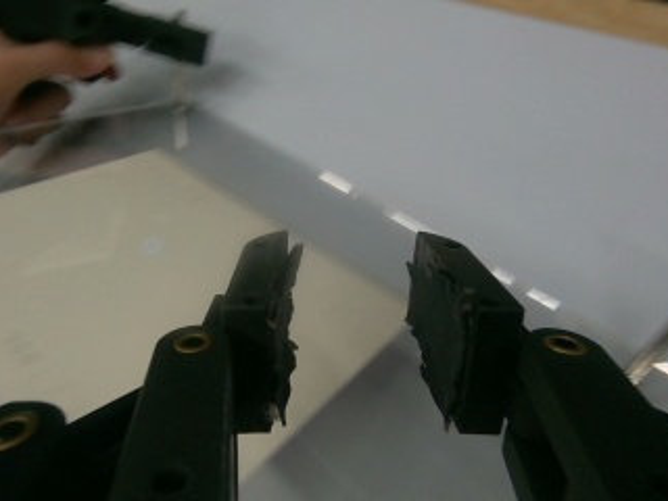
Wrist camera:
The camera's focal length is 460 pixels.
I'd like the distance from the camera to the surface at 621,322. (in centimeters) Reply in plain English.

The range from the camera to the surface at 621,322 is 19.7 centimetres.

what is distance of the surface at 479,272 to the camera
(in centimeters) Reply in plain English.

The camera is separated from the surface at 479,272 by 8.7 centimetres.

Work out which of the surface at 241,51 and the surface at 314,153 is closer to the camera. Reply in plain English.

The nearer to the camera, of the surface at 241,51 and the surface at 314,153, is the surface at 314,153.

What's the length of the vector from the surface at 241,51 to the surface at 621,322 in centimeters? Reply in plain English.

The distance of the surface at 241,51 from the surface at 621,322 is about 32.4 centimetres.

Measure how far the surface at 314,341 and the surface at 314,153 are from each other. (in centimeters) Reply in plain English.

The estimated distance from the surface at 314,153 to the surface at 314,341 is 12.5 centimetres.

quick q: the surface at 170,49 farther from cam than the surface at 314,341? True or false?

true

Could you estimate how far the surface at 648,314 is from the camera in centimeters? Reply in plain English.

The surface at 648,314 has a depth from the camera of 19.7 centimetres.

